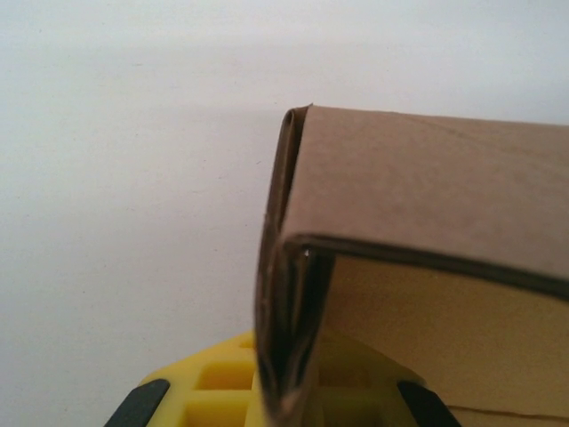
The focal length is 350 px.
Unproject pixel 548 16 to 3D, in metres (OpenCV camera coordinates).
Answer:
(0.143, -0.105, 0.185)

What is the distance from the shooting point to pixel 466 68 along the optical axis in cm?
17.1

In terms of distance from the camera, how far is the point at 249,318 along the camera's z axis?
125 mm

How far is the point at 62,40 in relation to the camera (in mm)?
172

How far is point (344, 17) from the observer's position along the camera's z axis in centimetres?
18.2

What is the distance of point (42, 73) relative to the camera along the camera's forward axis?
16.4cm

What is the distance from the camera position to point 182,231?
0.449 ft

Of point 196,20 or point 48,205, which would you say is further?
point 196,20

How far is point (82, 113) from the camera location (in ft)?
0.51

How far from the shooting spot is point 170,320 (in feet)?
0.41

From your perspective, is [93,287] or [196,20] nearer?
[93,287]

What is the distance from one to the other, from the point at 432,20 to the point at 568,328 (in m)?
0.16

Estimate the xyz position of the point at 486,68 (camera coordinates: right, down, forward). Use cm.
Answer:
(10.2, -7.2, 17.1)

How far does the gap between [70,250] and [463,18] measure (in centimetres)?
22.0

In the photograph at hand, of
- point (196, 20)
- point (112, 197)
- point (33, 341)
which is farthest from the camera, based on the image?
point (196, 20)

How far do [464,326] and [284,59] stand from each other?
5.52 inches

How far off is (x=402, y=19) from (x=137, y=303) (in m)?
0.19

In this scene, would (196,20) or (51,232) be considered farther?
(196,20)

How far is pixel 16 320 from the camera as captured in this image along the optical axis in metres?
0.12

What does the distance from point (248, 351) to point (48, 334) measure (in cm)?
8.7

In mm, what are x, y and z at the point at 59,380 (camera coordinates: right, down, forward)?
(-75, 56, 116)

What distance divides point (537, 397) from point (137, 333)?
0.464ft

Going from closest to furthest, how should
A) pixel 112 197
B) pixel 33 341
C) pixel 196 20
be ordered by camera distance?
1. pixel 33 341
2. pixel 112 197
3. pixel 196 20
